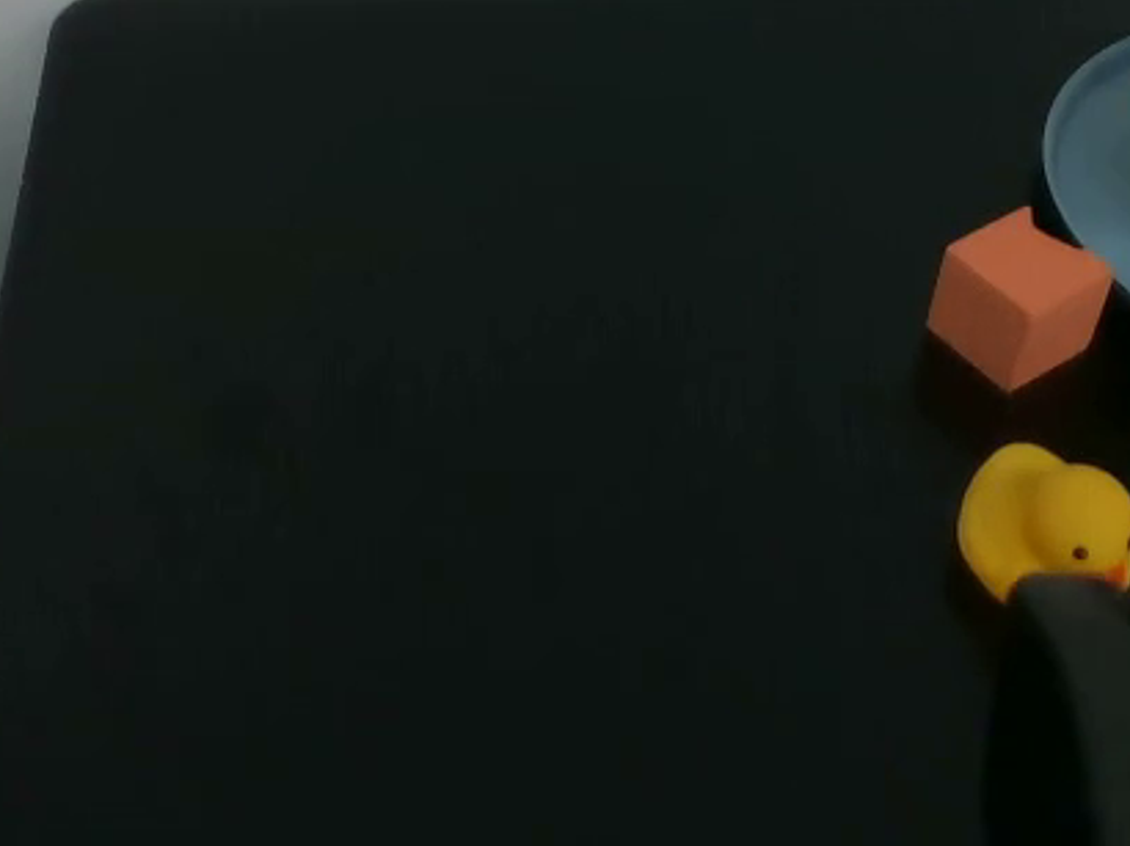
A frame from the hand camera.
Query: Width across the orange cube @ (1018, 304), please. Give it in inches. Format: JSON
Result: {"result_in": 2.2}
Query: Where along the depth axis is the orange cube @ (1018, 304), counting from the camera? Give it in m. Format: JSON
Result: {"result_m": 0.538}
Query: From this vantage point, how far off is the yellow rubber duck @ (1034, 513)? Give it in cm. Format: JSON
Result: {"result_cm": 48.2}
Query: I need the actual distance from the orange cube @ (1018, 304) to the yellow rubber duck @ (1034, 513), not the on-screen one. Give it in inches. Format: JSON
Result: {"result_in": 3.2}
